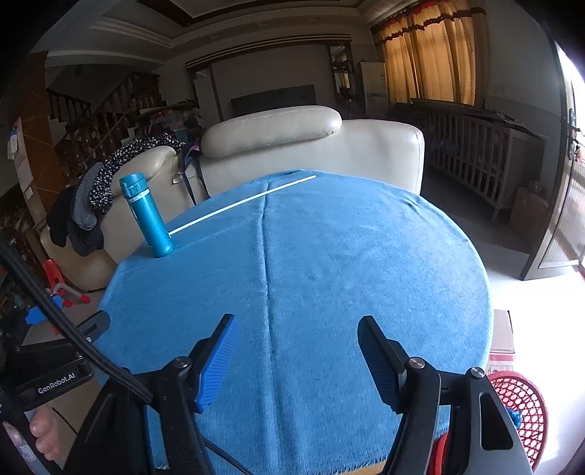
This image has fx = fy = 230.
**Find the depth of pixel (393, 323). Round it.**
~28 cm

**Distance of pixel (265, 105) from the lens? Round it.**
~375 cm

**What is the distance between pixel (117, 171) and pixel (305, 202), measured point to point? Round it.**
~87 cm

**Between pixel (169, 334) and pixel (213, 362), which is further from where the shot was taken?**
pixel (169, 334)

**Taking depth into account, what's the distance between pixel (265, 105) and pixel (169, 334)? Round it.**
~471 cm

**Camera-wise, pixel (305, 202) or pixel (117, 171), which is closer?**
pixel (305, 202)

